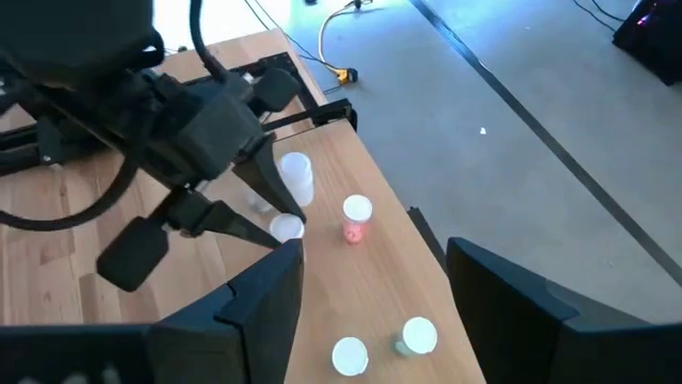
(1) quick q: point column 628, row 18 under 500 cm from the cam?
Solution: yes
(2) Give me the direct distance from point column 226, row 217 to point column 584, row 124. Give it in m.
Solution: I'd say 2.108 m.
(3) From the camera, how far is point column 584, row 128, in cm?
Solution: That's 180.8 cm.
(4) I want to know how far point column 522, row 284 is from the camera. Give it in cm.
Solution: Around 7.3 cm.
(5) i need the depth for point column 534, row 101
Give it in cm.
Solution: About 188.0 cm from the camera.
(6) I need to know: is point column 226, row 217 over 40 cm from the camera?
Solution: no
